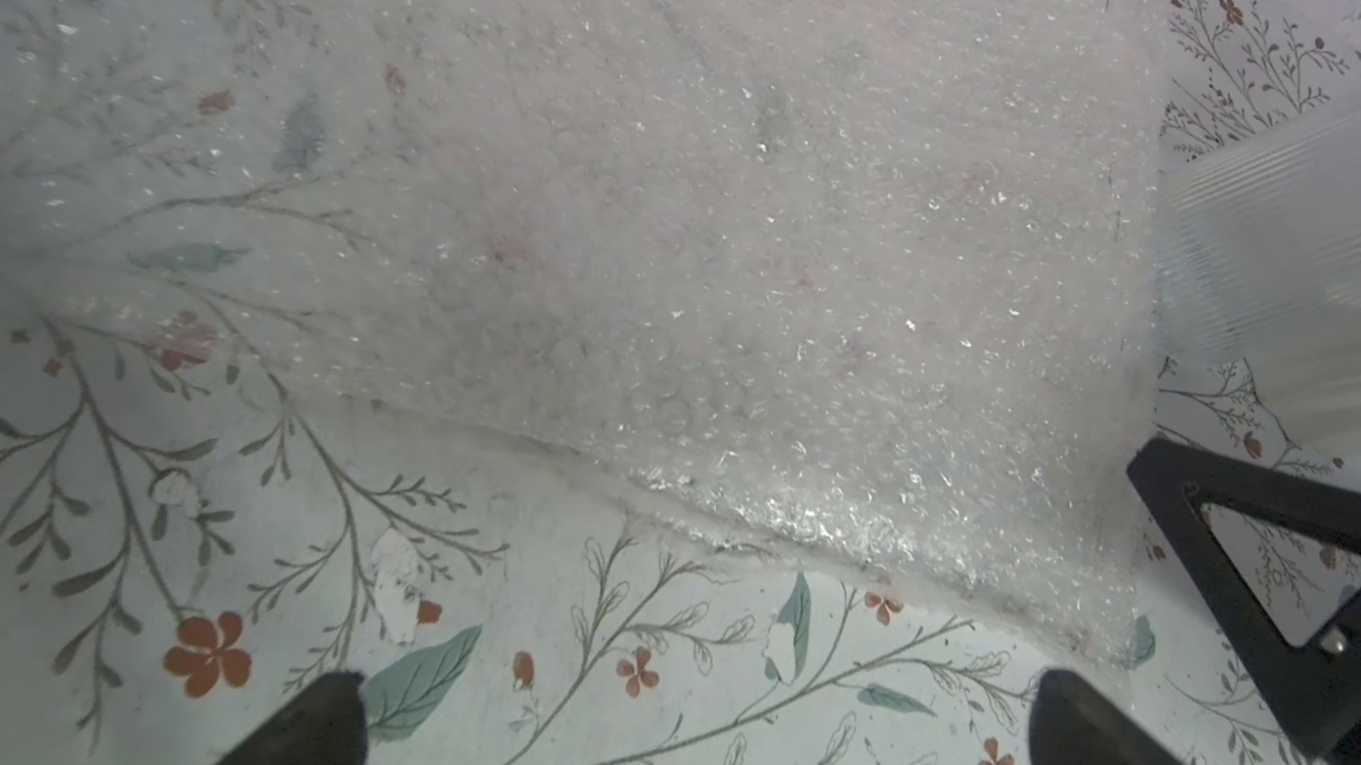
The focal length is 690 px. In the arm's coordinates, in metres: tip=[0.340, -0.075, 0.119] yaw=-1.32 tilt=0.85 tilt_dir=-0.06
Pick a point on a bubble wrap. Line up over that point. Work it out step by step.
Bubble wrap: at (595, 66)
Going straight down, the gripper lands at: (598, 637)
Gap right in the picture ≈ -0.011 m
Gap up in the picture ≈ 0.176 m
Picture right, in the arm's axes = (cos(yaw), sin(yaw)) = (cos(-1.32), sin(-1.32)) = (0.248, -0.969)
Picture up, in the arm's axes = (-sin(yaw), cos(yaw)) = (0.969, 0.248)
Move = gap right * picture right + gap up * picture up = -0.011 * (0.248, -0.969) + 0.176 * (0.969, 0.248) = (0.168, 0.054) m
New position = tip + move = (0.340, -0.075) + (0.168, 0.054) = (0.508, -0.021) m
Distance to move = sqrt(0.168^2 + 0.054^2) = 0.176 m
Lined up before moving (within 0.02 m)? 0.176 >= 0.02, so no
